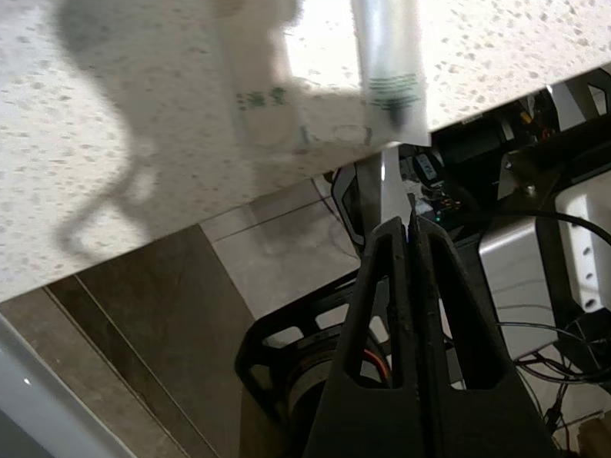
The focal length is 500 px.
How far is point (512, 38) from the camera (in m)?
0.27
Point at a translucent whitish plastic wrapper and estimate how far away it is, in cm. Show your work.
Pixel: (405, 104)
Endpoints: (359, 64), (420, 58)
Size in the image = sqrt((420 - 359)**2 + (64 - 58)**2) = 61 px
True size ~ 3.2 cm
Depth = focal length * true size / size in the image = 500 * 3.2 / 61 = 26.2 cm
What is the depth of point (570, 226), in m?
0.42
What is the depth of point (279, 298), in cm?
123.2
